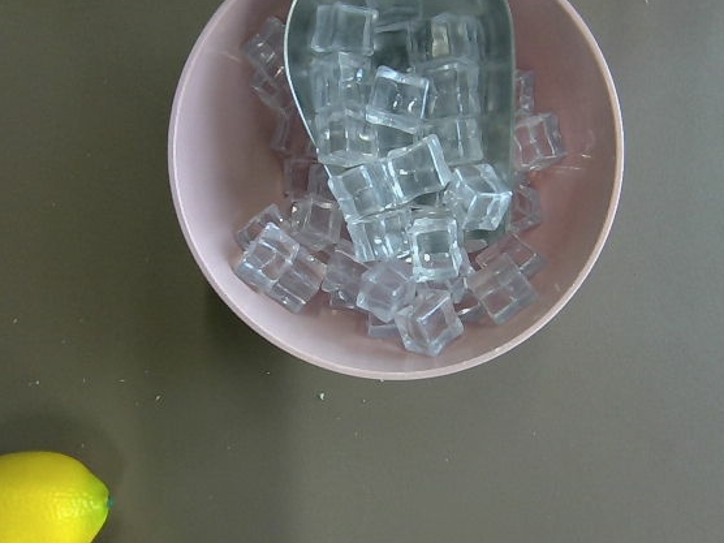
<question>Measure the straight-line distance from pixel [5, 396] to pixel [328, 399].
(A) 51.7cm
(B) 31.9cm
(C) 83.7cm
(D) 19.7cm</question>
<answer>(D)</answer>
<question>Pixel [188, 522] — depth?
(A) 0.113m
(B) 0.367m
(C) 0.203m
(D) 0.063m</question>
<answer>(B)</answer>
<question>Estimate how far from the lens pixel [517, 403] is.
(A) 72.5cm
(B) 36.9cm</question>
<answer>(B)</answer>
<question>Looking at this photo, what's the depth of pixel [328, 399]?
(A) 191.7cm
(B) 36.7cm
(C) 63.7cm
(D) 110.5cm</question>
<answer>(B)</answer>
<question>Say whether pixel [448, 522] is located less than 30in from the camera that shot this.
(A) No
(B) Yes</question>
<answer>(B)</answer>
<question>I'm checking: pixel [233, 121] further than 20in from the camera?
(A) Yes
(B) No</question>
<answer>(B)</answer>
